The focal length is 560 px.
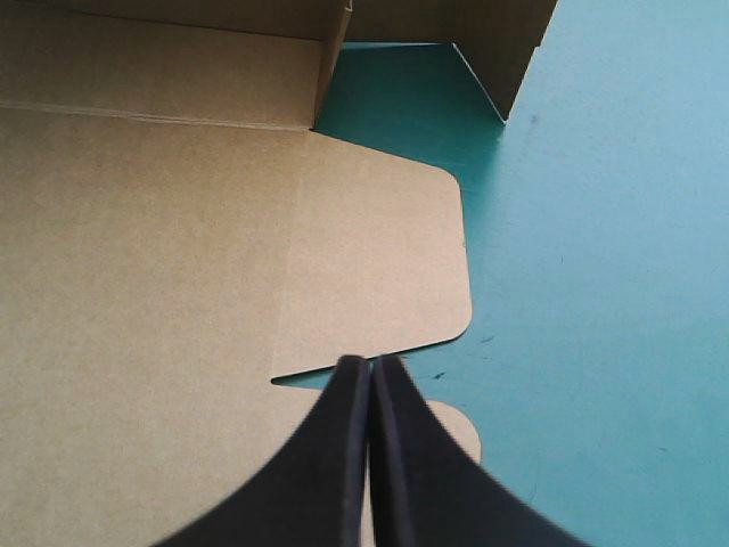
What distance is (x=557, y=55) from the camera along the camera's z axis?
445mm

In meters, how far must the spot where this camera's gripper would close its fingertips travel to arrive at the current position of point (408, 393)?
0.024

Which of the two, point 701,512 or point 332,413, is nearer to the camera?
point 332,413

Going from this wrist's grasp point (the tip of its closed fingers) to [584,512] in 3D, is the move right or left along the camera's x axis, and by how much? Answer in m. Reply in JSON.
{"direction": "right", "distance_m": 0.091}

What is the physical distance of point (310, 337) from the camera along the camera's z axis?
0.275 m

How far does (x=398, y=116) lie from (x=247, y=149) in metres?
0.105

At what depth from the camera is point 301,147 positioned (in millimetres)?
357

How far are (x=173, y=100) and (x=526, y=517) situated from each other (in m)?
0.362

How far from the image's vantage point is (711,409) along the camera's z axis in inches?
10.56

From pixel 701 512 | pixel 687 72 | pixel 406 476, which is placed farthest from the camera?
pixel 687 72

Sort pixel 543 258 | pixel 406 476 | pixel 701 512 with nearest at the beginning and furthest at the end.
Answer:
pixel 406 476
pixel 701 512
pixel 543 258

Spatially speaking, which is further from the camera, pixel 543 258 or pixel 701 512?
pixel 543 258

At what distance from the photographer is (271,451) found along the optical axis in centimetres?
24.1

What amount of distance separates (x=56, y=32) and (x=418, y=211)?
29.3cm

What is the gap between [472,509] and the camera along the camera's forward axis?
0.067m

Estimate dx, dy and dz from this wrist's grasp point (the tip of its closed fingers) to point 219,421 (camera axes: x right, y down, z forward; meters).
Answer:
(-0.064, 0.044, 0.125)

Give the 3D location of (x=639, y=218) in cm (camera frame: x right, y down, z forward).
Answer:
(16.7, -1.7, 34.2)

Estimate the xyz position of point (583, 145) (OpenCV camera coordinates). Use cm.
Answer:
(14.8, -6.8, 38.0)

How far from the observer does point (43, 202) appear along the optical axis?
1.026ft

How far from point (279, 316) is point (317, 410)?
191 millimetres

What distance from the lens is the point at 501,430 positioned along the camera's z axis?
0.255 metres

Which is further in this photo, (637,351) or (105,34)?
(105,34)

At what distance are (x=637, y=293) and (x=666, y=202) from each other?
8.0 cm

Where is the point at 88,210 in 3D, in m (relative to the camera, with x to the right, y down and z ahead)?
(-0.151, -0.020, 0.312)

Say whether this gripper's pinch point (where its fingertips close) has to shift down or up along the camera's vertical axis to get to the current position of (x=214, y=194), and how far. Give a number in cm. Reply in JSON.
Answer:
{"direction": "up", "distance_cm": 6.3}

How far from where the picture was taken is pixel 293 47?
0.420m
